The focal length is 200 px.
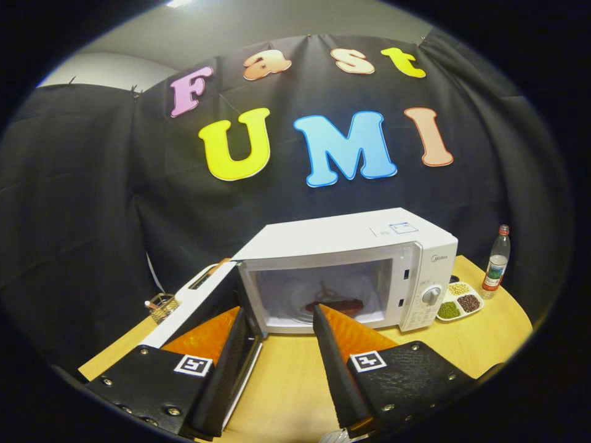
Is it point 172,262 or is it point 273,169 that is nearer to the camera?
point 273,169

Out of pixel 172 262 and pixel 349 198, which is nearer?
pixel 349 198

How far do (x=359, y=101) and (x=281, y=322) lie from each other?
2.893 ft

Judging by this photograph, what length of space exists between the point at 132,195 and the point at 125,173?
14.0 cm

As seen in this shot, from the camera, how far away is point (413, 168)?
65.4 cm

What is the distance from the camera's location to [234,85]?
68.2 cm

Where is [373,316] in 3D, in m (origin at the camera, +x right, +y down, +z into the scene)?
(0.170, 0.226, 0.360)

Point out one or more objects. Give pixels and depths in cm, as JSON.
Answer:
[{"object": "microwave", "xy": [352, 271], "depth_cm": 55.7}]

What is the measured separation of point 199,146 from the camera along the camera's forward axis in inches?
29.06

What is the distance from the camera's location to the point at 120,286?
0.61 m

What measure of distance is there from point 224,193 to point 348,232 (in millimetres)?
564

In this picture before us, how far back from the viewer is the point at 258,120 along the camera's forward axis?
2.286 ft

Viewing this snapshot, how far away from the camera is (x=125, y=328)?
55.1cm

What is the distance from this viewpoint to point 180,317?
0.17m

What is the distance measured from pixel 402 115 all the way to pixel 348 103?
22.8 cm

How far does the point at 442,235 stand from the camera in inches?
10.75

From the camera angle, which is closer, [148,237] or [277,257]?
[277,257]

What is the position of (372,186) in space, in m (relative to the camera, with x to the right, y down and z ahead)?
(0.282, -0.147, 0.695)
